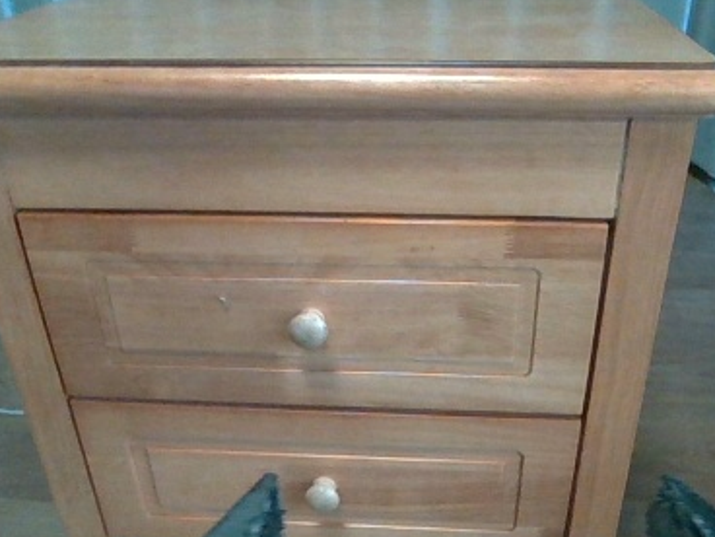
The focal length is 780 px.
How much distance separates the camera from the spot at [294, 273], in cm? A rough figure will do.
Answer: 49 centimetres
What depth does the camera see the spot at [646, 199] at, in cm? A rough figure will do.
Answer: 44 centimetres
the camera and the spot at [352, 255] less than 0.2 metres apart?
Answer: no
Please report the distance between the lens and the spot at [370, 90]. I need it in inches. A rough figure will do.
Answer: 17 inches
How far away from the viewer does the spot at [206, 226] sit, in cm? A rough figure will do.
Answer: 48 centimetres
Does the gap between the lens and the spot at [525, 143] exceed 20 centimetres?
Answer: yes
